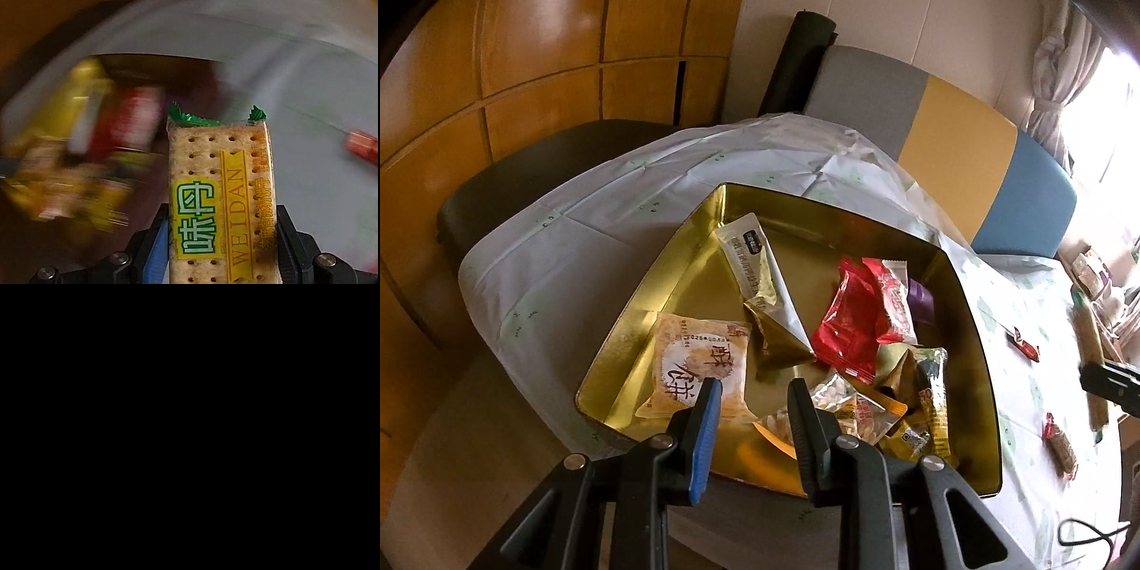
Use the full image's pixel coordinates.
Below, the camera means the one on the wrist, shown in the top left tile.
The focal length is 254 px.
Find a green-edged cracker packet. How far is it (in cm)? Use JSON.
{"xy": [222, 214], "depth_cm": 10.3}
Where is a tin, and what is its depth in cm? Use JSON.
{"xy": [67, 119], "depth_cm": 37.4}
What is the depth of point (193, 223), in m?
0.10
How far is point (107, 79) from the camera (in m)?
0.41
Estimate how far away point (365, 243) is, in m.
0.21
